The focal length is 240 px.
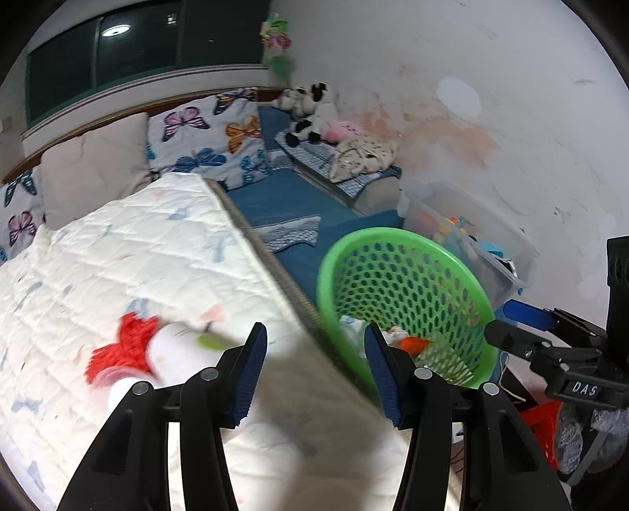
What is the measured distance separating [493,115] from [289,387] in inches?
36.92

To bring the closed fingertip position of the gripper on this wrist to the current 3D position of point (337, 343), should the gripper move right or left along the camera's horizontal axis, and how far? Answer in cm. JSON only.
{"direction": "right", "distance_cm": 2.3}

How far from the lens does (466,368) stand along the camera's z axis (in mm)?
266

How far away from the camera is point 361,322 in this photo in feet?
1.414

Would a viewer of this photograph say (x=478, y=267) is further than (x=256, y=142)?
No

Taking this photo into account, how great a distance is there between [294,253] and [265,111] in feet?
2.811

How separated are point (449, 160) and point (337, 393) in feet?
2.972

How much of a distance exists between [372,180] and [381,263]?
589 mm

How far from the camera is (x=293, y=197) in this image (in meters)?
1.028

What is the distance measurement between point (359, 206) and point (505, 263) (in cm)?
61.8

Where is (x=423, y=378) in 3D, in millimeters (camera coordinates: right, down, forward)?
(37, 38, 70)

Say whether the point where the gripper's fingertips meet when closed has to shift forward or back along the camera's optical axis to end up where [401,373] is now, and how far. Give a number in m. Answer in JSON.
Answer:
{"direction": "back", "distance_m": 0.051}

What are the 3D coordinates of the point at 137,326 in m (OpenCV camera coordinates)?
(-0.144, 0.048, 0.156)

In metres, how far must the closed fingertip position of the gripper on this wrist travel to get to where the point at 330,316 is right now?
0.108

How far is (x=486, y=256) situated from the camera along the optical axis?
473 millimetres

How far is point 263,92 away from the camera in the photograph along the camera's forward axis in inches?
41.92

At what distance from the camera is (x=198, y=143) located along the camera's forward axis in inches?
33.75

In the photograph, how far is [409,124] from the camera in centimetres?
82.4

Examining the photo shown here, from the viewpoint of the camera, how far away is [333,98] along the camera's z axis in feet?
3.296

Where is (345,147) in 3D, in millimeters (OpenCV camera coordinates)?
(137, -516, 942)

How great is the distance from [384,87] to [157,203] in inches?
39.97

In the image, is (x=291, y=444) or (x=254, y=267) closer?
(x=291, y=444)

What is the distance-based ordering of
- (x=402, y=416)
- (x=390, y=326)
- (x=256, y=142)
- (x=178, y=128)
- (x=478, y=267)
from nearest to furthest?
1. (x=402, y=416)
2. (x=390, y=326)
3. (x=478, y=267)
4. (x=178, y=128)
5. (x=256, y=142)

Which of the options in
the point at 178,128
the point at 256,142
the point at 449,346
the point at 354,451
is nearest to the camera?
the point at 354,451

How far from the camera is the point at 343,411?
7.01 inches

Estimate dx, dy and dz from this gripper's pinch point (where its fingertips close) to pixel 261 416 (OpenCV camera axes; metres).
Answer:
(-0.043, 0.086, 0.037)
